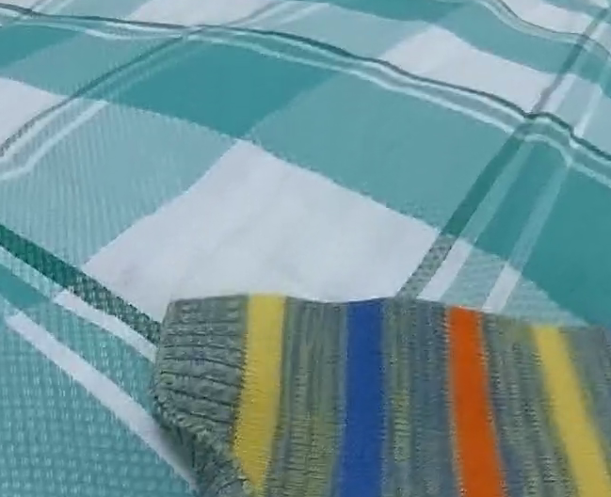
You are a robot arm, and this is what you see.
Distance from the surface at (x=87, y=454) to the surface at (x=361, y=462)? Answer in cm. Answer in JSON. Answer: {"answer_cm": 5.8}
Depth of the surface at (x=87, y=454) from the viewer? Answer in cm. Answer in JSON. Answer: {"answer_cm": 11.2}
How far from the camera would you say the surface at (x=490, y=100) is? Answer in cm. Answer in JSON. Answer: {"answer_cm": 24.4}
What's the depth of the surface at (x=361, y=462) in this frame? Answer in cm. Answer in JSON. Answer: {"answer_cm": 10.9}
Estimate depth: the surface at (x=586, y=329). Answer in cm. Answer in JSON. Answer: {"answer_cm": 14.8}
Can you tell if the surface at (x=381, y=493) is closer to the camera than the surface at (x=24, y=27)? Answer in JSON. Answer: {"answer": true}
